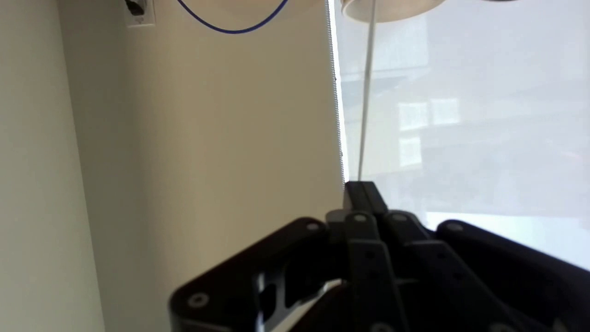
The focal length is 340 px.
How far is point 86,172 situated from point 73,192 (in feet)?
0.189

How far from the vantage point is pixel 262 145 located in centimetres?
85.7

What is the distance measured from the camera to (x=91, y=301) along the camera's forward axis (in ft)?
2.705

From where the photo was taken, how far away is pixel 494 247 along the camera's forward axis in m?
0.108

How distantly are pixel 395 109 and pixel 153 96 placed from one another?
61.9 cm

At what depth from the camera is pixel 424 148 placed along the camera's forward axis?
0.905m

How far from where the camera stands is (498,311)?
2.90 inches

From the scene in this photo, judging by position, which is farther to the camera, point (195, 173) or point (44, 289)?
point (195, 173)

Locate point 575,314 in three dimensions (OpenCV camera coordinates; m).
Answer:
(0.072, 0.038, 0.087)

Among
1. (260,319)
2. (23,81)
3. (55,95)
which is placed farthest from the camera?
(55,95)

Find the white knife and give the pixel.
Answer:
(366, 92)

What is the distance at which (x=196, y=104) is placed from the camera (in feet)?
2.751

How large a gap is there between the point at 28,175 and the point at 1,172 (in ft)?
0.195

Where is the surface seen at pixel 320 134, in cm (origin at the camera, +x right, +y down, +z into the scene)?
(5.8, -8.3, 86.6)

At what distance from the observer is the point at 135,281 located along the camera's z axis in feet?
2.828

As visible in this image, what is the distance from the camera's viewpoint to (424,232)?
0.119m

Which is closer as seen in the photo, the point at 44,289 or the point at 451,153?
the point at 44,289

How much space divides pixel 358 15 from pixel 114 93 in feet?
2.369
